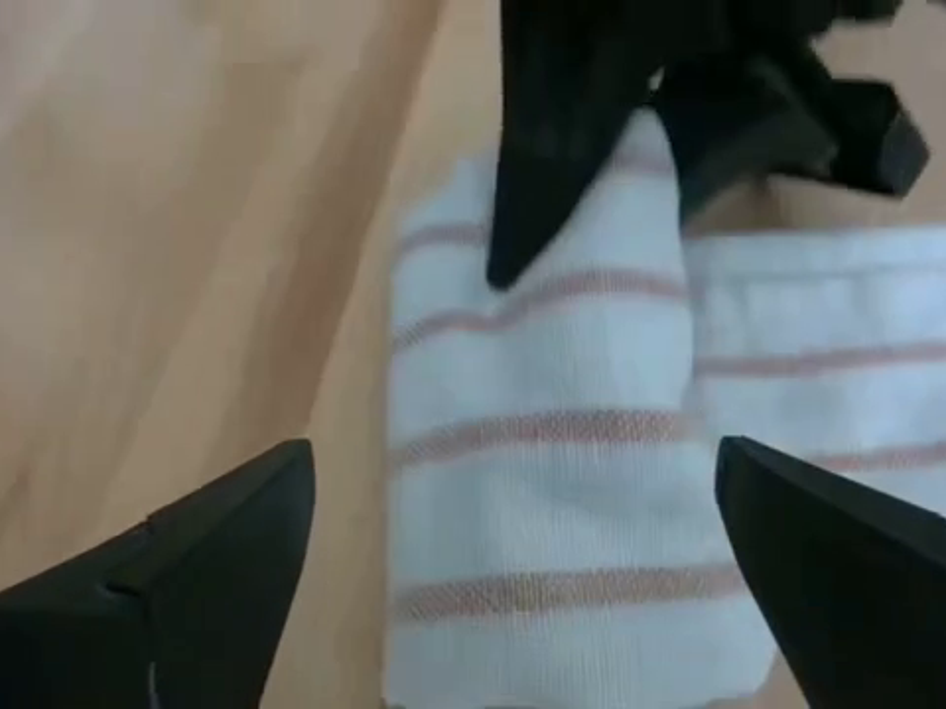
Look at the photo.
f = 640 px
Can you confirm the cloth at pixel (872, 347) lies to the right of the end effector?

yes

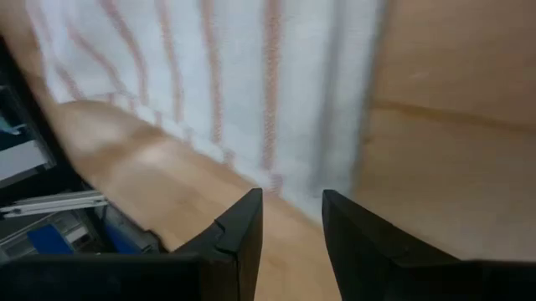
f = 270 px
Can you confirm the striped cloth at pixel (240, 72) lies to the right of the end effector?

no

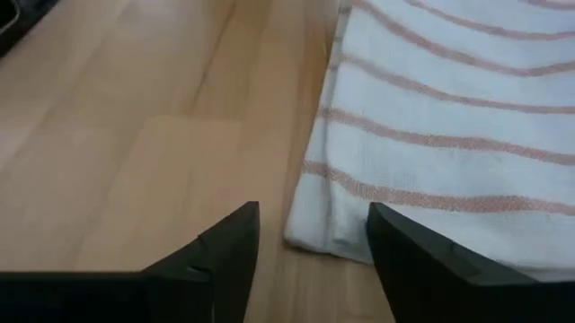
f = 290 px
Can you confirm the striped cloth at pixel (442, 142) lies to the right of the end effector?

yes

